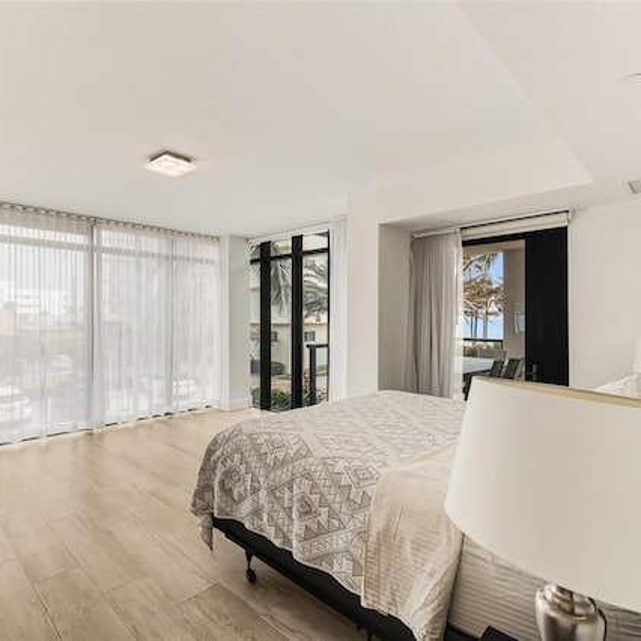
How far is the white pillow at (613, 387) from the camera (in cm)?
238.5
